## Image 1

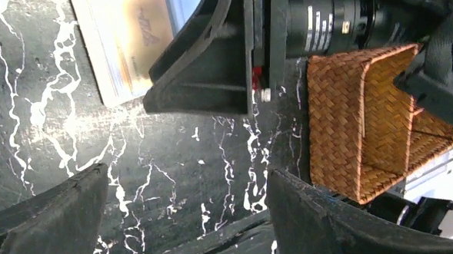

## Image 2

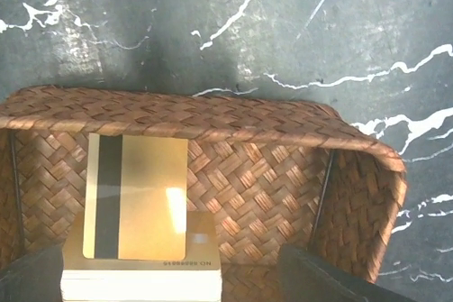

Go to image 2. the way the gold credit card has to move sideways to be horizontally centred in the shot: right.
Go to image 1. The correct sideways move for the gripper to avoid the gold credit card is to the right.
